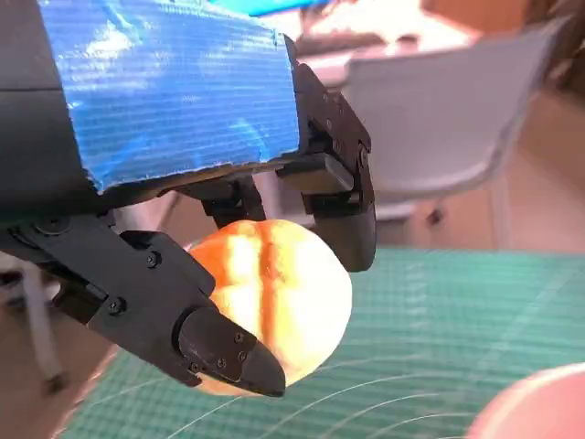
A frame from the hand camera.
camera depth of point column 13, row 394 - 103.0 centimeters
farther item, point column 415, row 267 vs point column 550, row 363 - point column 415, row 267
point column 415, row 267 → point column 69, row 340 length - 121.5 centimeters
